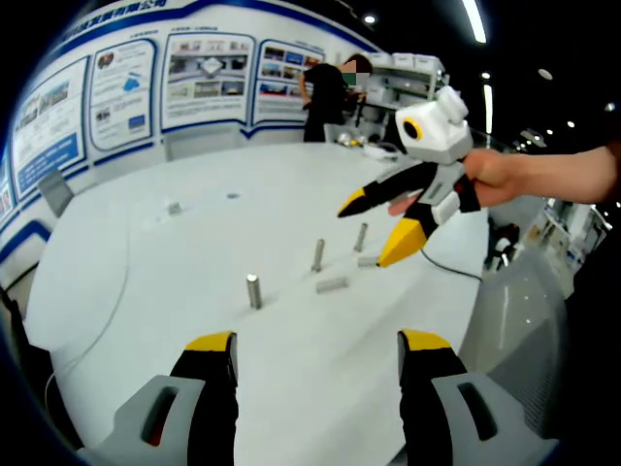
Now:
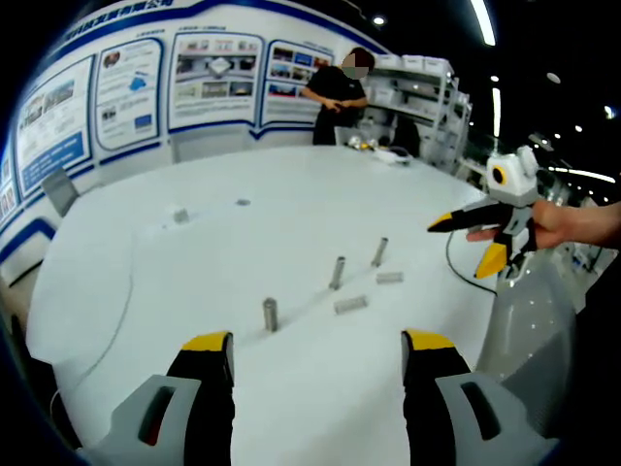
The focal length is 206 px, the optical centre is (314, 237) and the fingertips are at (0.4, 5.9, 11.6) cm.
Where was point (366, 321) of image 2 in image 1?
[347, 302]
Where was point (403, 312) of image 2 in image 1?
[383, 294]
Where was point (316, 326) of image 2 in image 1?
[299, 305]
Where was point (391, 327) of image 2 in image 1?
[371, 309]
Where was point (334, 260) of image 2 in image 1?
[315, 243]
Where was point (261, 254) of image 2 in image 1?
[248, 241]
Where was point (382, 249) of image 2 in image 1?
[363, 235]
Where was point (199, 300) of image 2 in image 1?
[190, 284]
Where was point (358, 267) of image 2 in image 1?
[339, 251]
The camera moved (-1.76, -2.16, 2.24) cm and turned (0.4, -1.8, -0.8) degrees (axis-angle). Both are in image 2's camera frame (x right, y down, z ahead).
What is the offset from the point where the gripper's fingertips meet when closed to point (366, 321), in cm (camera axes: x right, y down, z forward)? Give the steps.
In image 1: (347, 302)
Lens distortion: too large to triangulate
Estimated depth ≈ 26.8 cm
Right of the camera ≈ 7.4 cm
Down from the camera ≈ 11.9 cm
From the fingertips = (right, down, depth) - fingertips = (7.4, 11.9, 26.8) - (0.4, 5.9, 11.6) = (7.0, 6.0, 15.2) cm
Is that point where the fingertips would close? no
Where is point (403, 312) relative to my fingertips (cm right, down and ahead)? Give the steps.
In image 1: (383, 294)
Lens distortion: too large to triangulate
Estimated depth ≈ 28.4 cm
Right of the camera ≈ 13.8 cm
Down from the camera ≈ 11.5 cm
From the fingertips = (right, down, depth) - fingertips = (13.8, 11.5, 28.4) - (0.4, 5.9, 11.6) = (13.4, 5.6, 16.8) cm
Is that point where the fingertips would close? no
